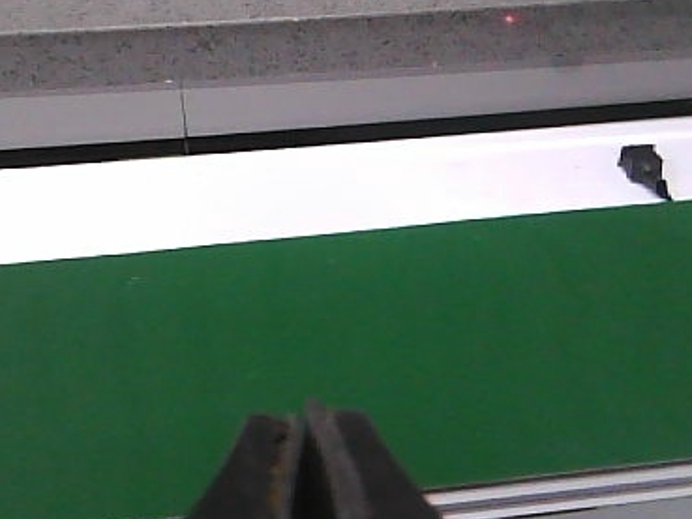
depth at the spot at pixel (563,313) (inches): 16.0
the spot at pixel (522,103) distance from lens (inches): 25.1
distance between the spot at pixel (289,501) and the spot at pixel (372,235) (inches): 13.8
